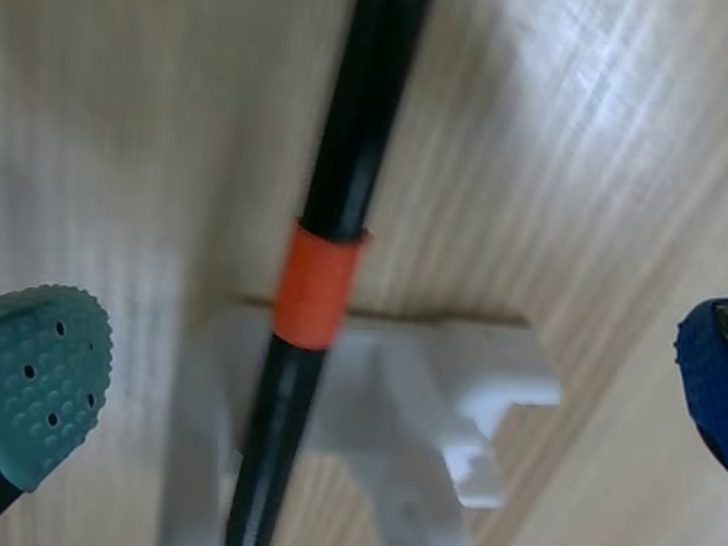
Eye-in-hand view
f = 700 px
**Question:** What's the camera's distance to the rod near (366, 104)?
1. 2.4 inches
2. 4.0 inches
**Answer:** 2

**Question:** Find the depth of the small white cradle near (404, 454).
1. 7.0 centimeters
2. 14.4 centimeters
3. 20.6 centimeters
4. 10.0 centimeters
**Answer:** 2

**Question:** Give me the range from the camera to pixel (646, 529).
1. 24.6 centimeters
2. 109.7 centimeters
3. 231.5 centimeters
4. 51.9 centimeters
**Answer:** 1

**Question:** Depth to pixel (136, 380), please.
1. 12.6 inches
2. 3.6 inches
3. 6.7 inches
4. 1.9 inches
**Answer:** 3

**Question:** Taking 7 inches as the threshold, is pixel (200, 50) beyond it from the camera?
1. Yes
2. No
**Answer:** 2

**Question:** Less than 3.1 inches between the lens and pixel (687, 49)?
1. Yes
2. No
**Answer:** 2

